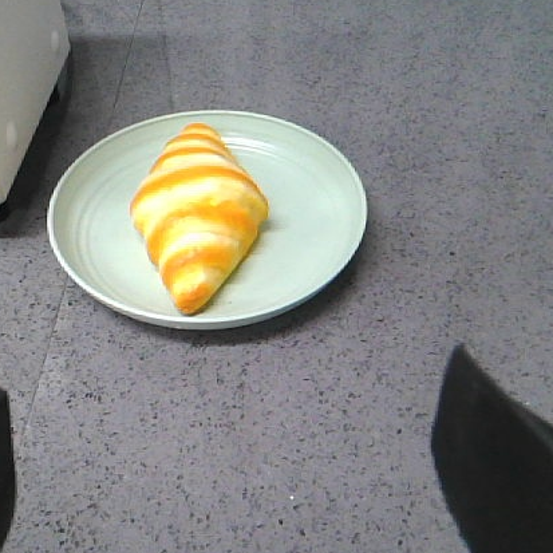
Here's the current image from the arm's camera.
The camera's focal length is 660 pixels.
1. Based on this wrist cam shot, is the plate at <312, 232> left of where the TCP is now?
no
2. Robot, how far forward along the tool axis is the plate at <312, 232> from your fingertips (centimetres)?
About 29.5 centimetres, forward only.
3. Are the gripper fingertips closer than 13 centimetres to the bread at <200, 209>?
no
